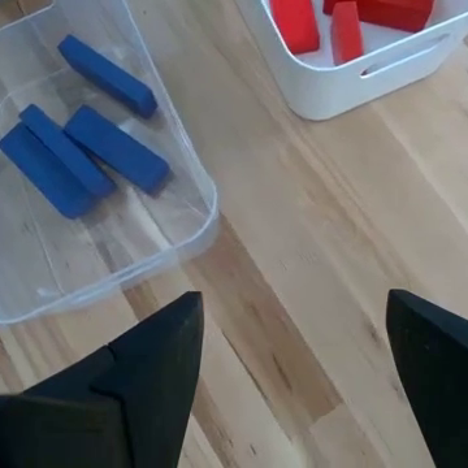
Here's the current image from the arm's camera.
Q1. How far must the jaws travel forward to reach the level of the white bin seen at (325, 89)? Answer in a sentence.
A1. The white bin seen at (325, 89) lies ahead of the gripper tips, along the gripper axis, by 6.9 inches.

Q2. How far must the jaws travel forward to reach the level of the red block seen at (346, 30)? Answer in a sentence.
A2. The red block seen at (346, 30) lies ahead of the gripper tips, along the gripper axis, by 8.9 inches.

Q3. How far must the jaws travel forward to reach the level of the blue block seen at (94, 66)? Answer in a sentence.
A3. The blue block seen at (94, 66) lies ahead of the gripper tips, along the gripper axis, by 8.8 inches.

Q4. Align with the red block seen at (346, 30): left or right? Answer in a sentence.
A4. To center on the red block seen at (346, 30), the arm must translate right.

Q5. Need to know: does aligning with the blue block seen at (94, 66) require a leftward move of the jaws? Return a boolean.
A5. true

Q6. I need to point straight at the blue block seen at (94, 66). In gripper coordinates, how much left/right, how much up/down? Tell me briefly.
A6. Shift 5.1 inches left and 2.5 inches up.

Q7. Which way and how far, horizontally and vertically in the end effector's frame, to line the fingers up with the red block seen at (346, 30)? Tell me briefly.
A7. Move the gripper 1.9 inches right and 3.4 inches up.

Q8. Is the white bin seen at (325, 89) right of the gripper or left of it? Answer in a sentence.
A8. Compared with the jaws, the white bin seen at (325, 89) is off to the right.

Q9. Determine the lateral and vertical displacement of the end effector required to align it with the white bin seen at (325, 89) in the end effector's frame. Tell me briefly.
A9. The gripper should go 1.1 inches right and 1.9 inches up.

